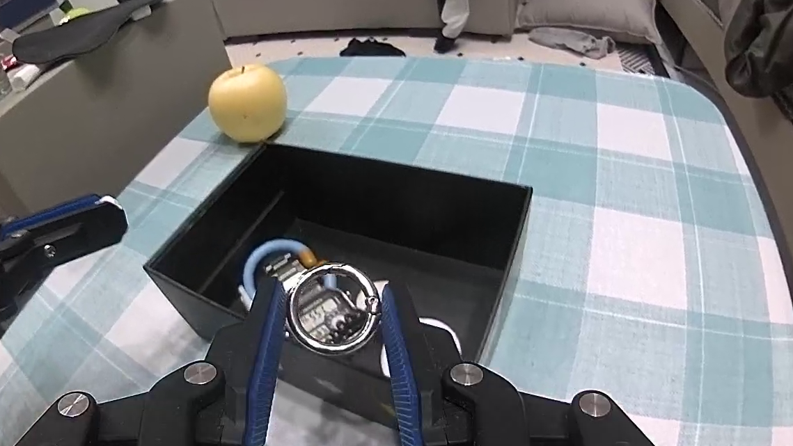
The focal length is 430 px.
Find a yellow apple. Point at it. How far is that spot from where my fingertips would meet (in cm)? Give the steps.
Where the fingertips would meet: at (338, 298), depth: about 12.9 cm
Yellow apple: at (246, 98), depth: about 37.5 cm
Ahead = object depth - fingertip depth = 37.5 - 12.9 = 24.6 cm
Right of the fingertips: about -8.1 cm
Down from the fingertips: about -11.0 cm
Distance = sqrt(ahead^2 + right^2 + down^2) = sqrt(24.6^2 + (-8.1)^2 + (-11.0)^2) = 28.1 cm
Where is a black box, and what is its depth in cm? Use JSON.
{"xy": [440, 233], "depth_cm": 25.1}
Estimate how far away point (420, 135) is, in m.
0.374
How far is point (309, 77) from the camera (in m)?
0.510
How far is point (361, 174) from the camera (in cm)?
25.2
